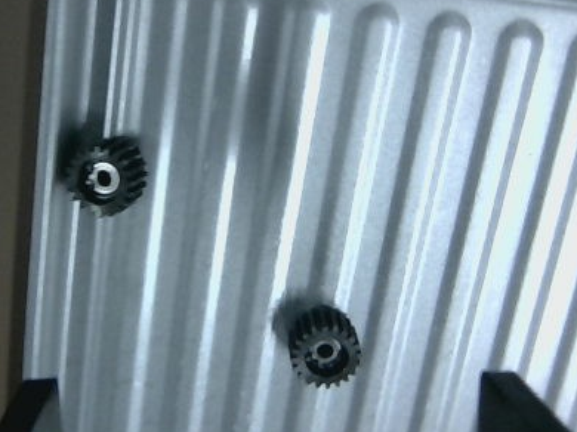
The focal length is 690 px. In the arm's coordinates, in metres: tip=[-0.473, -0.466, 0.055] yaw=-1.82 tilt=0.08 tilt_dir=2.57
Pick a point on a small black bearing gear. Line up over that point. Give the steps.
Small black bearing gear: at (324, 343)
Where the gripper would land: (257, 294)
Gap right in the image ≈ 0.020 m
Gap up in the image ≈ -0.014 m
Image right, in the arm's axes = (cos(yaw), sin(yaw)) = (cos(-1.82), sin(-1.82)) = (-0.247, -0.969)
Image up, in the arm's axes = (-sin(yaw), cos(yaw)) = (0.969, -0.247)
Move = gap right × image right + gap up × image up = 0.020 × (-0.247, -0.969) + (-0.014) × (0.969, -0.247) = (-0.019, -0.016) m
Goal = tip + move = (-0.473, -0.466) + (-0.019, -0.016) = (-0.492, -0.482) m
Length of the move = √((-0.019)² + (-0.016)²) = 0.025 m
Already lined up (within 0.02 m)? 0.025 ≥ 0.02, so no
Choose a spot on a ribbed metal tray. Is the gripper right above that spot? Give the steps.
Ribbed metal tray: at (404, 113)
Where the gripper would land: (257, 294)
Gap right in the image ≈ 0.043 m
Gap up in the image ≈ 0.057 m
Image right, in the arm's axes = (cos(yaw), sin(yaw)) = (cos(-1.82), sin(-1.82)) = (-0.247, -0.969)
Image up, in the arm's axes = (-sin(yaw), cos(yaw)) = (0.969, -0.247)
Move = gap right × image right + gap up × image up = 0.043 × (-0.247, -0.969) + 0.057 × (0.969, -0.247) = (0.045, -0.056) m
Goal = tip + move = (-0.473, -0.466) + (0.045, -0.056) = (-0.428, -0.522) m
Length of the move = √(0.045² + (-0.056)²) = 0.072 m
Lined up (within 0.02 m)? 0.072 ≥ 0.02, so no
